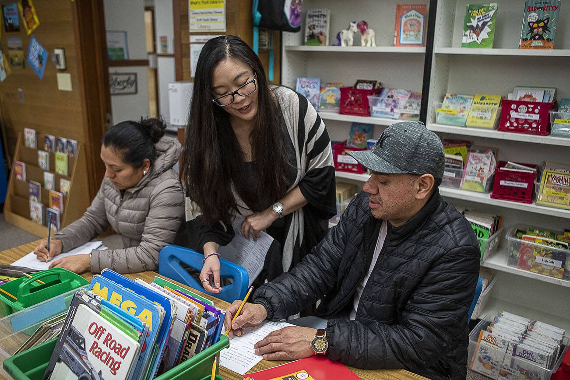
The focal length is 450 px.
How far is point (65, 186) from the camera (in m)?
3.887
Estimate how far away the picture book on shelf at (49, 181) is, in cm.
404.3
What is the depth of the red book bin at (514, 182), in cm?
246.7
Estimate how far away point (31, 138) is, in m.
4.242
